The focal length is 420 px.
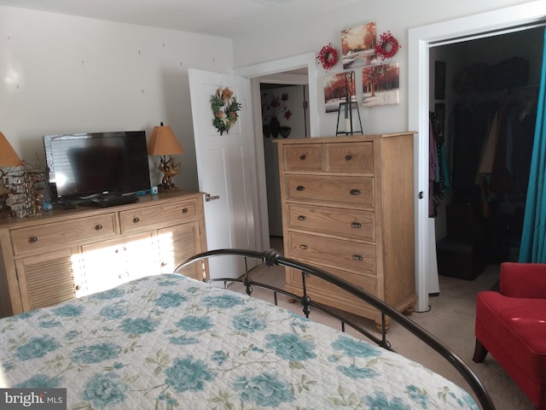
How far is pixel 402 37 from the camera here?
9.84 feet

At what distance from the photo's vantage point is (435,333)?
2.86 metres

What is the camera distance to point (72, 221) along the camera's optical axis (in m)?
2.78

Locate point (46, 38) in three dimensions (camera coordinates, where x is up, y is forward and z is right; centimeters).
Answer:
(122, 304, -166)

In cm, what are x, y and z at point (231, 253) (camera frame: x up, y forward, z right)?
(-23, 201, -20)

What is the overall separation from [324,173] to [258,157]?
1.56 meters

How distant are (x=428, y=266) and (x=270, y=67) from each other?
2272 millimetres

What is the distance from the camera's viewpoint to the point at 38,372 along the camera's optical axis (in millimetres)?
1279

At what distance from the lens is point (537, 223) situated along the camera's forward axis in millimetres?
2691

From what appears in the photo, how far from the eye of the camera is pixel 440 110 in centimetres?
401

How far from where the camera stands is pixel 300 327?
1473 millimetres

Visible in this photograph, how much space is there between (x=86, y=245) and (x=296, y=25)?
2482mm

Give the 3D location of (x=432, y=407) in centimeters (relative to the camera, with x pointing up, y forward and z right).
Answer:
(-50, 104, 40)

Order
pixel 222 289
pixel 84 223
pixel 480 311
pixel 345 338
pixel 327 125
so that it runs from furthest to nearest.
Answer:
pixel 327 125
pixel 84 223
pixel 480 311
pixel 222 289
pixel 345 338

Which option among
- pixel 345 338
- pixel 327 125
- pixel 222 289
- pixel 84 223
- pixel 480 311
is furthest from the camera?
pixel 327 125

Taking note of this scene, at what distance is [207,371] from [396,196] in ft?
6.67

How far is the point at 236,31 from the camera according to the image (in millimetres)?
3893

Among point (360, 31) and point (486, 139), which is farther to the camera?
point (486, 139)

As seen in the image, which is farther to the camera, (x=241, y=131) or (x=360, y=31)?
(x=241, y=131)

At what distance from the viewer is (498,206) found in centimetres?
405

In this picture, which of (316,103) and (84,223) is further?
(316,103)

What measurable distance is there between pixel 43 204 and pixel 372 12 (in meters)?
2.83

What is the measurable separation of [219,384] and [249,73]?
3441 mm
